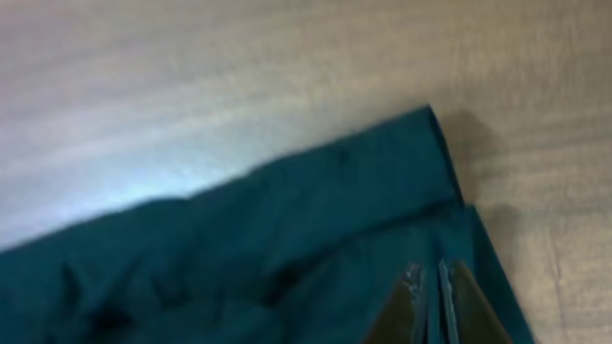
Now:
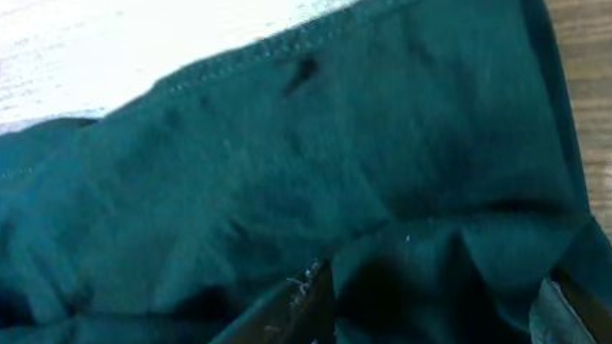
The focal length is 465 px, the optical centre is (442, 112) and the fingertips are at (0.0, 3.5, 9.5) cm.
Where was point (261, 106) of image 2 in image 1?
[318, 173]
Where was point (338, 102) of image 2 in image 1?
[361, 169]
